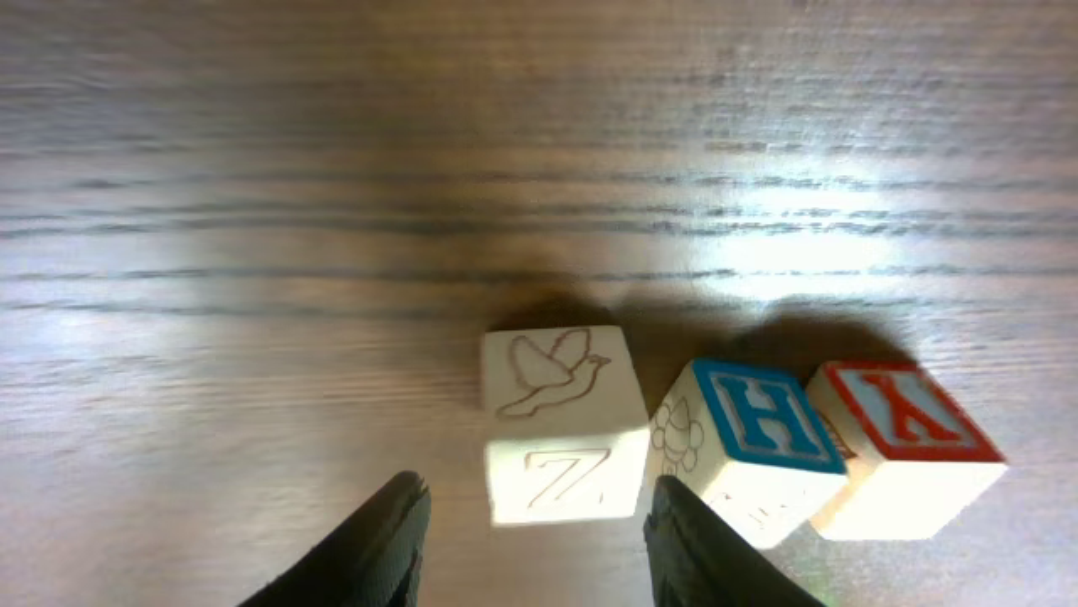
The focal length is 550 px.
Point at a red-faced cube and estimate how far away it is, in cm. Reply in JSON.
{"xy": [927, 462], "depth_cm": 10.9}
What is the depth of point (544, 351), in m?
0.111
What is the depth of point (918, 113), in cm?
9.4
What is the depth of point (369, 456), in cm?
14.0
